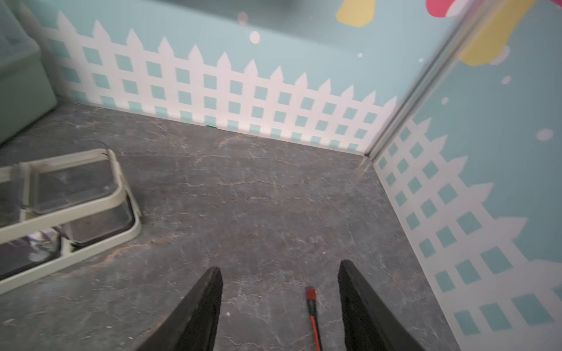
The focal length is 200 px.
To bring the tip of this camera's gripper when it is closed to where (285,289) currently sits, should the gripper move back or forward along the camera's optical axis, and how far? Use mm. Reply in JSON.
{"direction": "forward", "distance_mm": 201}

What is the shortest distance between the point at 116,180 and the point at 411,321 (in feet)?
1.525

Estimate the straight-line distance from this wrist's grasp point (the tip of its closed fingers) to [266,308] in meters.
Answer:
0.222

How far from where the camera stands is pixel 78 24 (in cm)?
38.6

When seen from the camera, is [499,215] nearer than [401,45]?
Yes

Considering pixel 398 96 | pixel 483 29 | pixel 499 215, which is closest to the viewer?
pixel 499 215

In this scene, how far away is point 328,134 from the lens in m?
0.585

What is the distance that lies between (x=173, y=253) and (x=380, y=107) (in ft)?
1.850

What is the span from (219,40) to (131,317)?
0.461m

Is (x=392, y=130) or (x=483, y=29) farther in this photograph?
(x=392, y=130)

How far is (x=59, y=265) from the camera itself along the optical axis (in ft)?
0.801

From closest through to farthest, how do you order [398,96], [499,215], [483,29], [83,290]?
1. [83,290]
2. [499,215]
3. [483,29]
4. [398,96]

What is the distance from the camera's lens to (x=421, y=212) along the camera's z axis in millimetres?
441

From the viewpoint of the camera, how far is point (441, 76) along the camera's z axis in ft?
1.442

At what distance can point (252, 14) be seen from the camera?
38.9cm

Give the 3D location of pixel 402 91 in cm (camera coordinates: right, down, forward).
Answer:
(32.3, -18.7, 50.1)

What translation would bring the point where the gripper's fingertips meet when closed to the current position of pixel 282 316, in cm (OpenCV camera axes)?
(0.8, 13.9, 17.8)

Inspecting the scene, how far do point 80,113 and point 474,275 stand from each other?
81.2cm

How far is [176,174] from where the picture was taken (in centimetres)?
38.2

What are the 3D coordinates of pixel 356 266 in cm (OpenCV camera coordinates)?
(14.3, 16.0, 35.0)

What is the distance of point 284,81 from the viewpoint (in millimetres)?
477

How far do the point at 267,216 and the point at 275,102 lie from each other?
0.282 metres

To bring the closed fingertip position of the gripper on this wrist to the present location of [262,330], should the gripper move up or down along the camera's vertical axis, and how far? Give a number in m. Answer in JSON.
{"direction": "down", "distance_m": 0.146}

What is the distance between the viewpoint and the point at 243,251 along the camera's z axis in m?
0.319

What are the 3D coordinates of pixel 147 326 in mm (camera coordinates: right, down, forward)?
(-152, 173, 232)

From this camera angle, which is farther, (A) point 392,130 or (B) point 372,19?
(A) point 392,130

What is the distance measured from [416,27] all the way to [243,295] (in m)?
0.574
